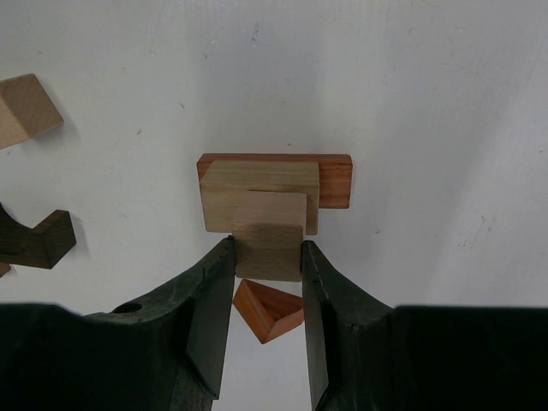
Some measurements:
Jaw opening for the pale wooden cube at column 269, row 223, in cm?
about 2.9 cm
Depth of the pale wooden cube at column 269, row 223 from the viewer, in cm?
about 13.6 cm
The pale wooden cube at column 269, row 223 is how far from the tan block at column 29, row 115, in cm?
about 14.9 cm
